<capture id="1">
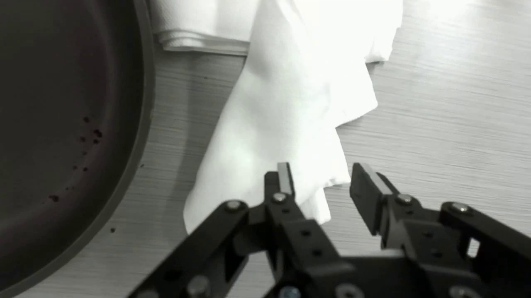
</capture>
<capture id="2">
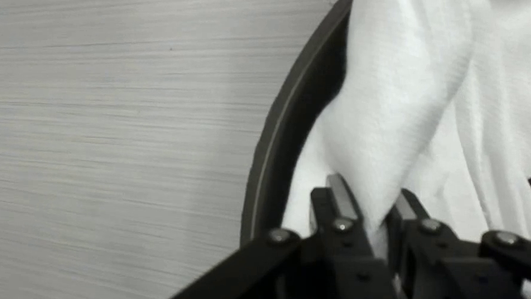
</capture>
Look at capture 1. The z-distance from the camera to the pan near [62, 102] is 227 mm.
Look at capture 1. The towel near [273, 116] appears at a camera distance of 226 mm.
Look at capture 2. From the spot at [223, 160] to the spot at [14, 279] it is 210 mm.
